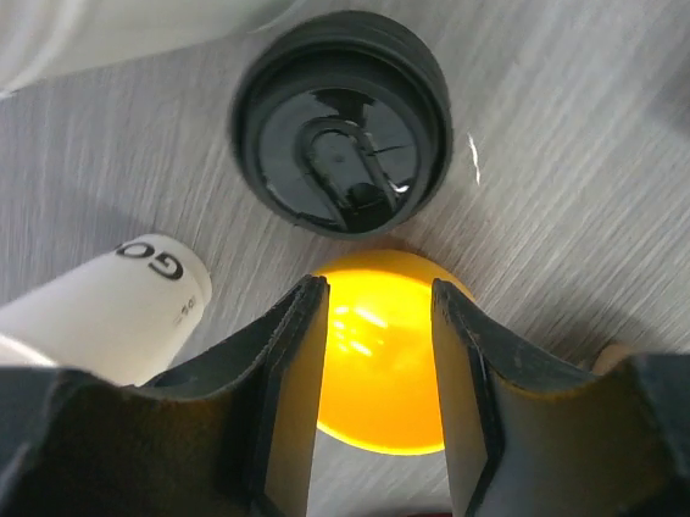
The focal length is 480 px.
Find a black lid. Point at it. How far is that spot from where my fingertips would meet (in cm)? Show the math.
Where the fingertips would meet: at (377, 285), depth ≈ 14.9 cm
Black lid: at (343, 144), depth ≈ 18.2 cm
Forward = object depth - fingertip depth = 18.2 - 14.9 = 3.3 cm
Right of the fingertips ≈ -1.4 cm
Down from the fingertips ≈ -5.0 cm
Straight-line distance = √(forward² + right² + down²) = √(3.3² + (-1.4)² + (-5.0)²) = 6.2 cm
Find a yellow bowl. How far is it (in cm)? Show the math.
Pixel: (380, 398)
Opposite edges: (364, 448), (398, 251)
Span in the image = √((398 - 364)² + (448 - 251)²) = 200 px
True span ≈ 10.7 cm
Depth = focal length · true span / span in the image = 480 · 10.7 / 200 = 25.7 cm
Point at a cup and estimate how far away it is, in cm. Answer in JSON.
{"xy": [117, 316], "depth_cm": 22.3}
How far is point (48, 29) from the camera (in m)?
0.095
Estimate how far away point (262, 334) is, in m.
0.096
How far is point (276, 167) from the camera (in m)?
0.188
